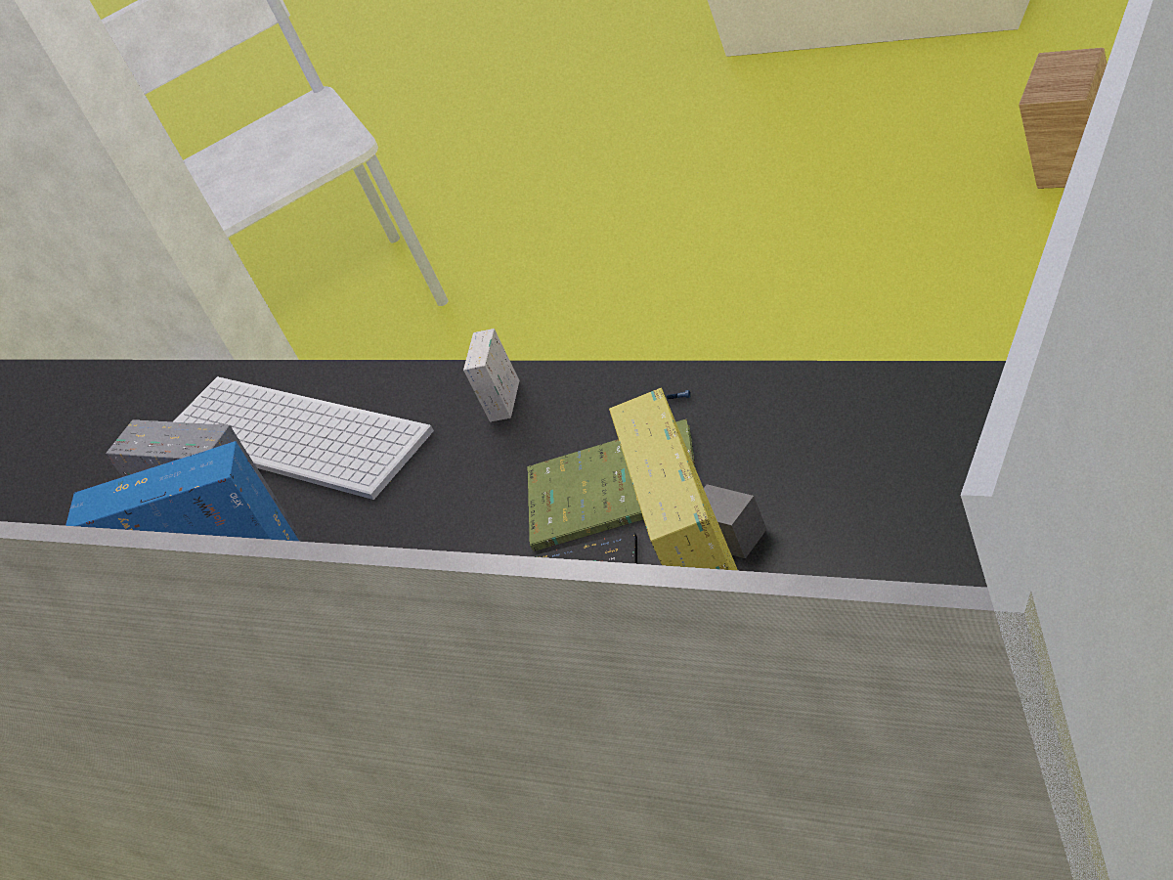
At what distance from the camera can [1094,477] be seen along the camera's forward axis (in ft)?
4.307

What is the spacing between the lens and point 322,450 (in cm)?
234.8

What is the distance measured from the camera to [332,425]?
93.53 inches

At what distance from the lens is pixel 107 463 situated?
2.529m

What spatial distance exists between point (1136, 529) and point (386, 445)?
3.674 feet

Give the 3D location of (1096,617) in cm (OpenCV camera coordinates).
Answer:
(38.2, 13.3, 132.8)

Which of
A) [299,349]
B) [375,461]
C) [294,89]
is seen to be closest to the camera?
[375,461]

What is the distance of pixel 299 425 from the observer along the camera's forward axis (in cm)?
240.3

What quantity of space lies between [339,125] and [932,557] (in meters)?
2.566

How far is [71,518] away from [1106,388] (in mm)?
1117

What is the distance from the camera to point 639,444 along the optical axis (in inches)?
66.25

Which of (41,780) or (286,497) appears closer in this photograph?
(41,780)

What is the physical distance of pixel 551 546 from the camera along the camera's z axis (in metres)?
2.072

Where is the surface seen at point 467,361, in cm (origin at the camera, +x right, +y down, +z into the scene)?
(-15.1, -10.0, 224.3)

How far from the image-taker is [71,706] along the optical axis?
6.086 feet

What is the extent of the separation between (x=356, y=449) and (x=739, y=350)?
155.0 centimetres

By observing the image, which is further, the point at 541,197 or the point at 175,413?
the point at 541,197
